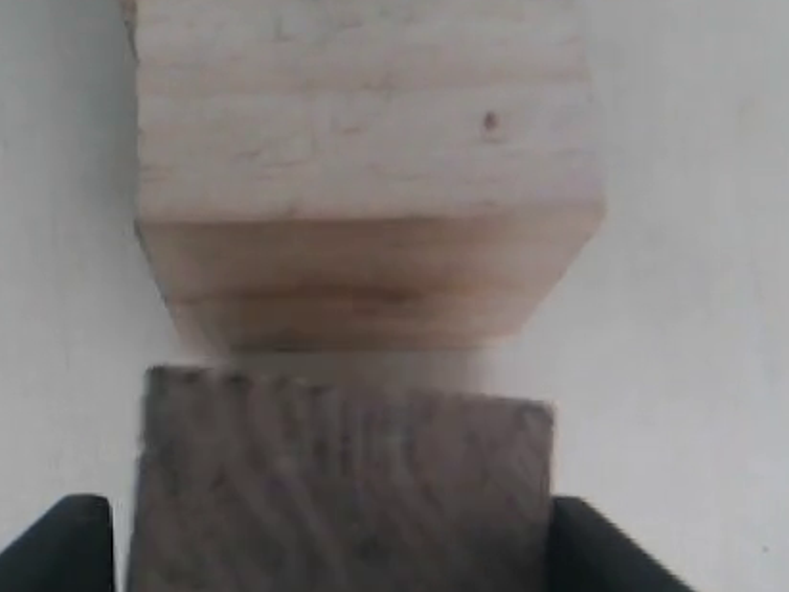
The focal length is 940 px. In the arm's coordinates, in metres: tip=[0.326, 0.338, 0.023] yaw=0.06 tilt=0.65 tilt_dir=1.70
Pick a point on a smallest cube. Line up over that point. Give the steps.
Smallest cube: pixel (332, 591)
Going straight down, the gripper lands at: (314, 553)
Offset right in the image ≈ 0.002 m
Offset up in the image ≈ -0.004 m
Image right, in the arm's axes = (cos(yaw), sin(yaw)) = (cos(0.06), sin(0.06)) = (0.998, 0.060)
Image up, in the arm's axes = (-sin(yaw), cos(yaw)) = (-0.060, 0.998)
Move = offset right × image right + offset up × image up = 0.002 × (0.998, 0.060) + (-0.004) × (-0.060, 0.998) = (0.002, -0.004) m
New position = tip + move = (0.326, 0.338) + (0.002, -0.004) = (0.328, 0.334) m
Length of the move = √(0.002² + (-0.004)²) = 0.004 m
Lined up before moving (within 0.02 m)? 0.004 < 0.02, so yes
